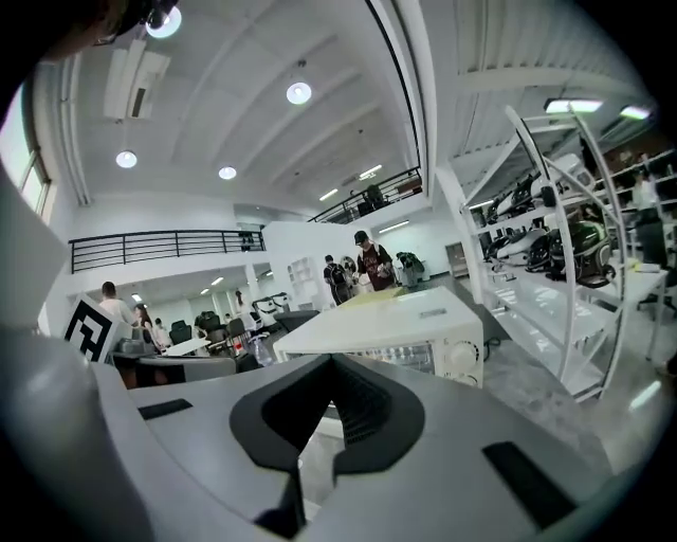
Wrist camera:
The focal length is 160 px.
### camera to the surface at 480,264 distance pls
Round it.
7ft

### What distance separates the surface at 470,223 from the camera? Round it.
7ft

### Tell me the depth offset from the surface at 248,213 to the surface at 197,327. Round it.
-8ft

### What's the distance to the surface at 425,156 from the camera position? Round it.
8ft

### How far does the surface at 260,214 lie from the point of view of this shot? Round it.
19ft

